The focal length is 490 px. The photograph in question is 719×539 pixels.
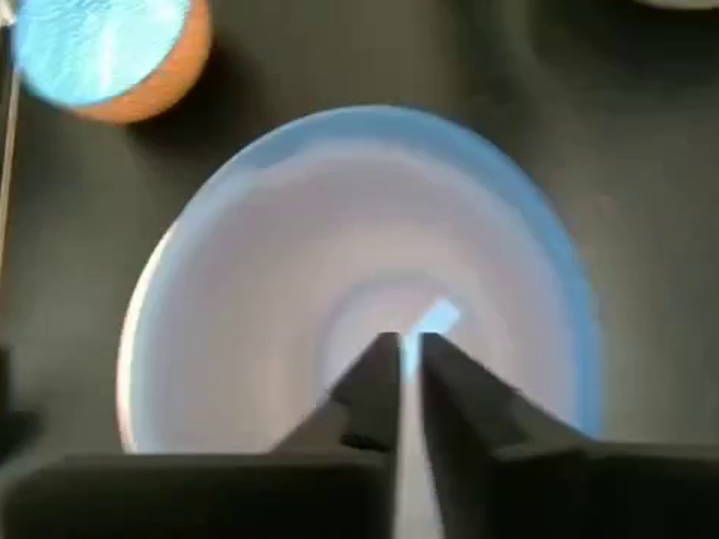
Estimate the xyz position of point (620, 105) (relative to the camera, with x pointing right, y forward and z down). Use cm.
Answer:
(15.2, 28.3, -9.6)

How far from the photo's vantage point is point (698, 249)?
0.854 ft

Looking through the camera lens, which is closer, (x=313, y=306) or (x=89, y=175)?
(x=313, y=306)

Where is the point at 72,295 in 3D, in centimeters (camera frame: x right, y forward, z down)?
(-19.9, 33.2, 1.8)

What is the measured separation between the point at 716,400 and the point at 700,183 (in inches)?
4.57

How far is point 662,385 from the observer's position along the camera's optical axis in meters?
0.249

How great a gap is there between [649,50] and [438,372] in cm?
29.7

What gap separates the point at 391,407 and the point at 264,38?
0.334m

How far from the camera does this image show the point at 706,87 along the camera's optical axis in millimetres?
276

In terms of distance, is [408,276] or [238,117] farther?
[238,117]

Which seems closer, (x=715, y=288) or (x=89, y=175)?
(x=715, y=288)

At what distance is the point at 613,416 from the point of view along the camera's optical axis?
25.0 centimetres

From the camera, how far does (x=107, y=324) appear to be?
1.057 ft

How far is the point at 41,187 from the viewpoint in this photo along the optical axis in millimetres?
356

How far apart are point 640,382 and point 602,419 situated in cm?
2.8

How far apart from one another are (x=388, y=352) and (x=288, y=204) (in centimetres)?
13.5

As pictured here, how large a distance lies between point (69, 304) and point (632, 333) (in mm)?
354

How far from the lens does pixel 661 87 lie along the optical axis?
0.921 feet

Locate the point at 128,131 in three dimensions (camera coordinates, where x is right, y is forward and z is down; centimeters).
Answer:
(-16.9, 35.0, -10.1)

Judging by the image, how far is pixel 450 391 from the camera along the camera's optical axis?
0.075 m

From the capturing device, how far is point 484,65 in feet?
0.998
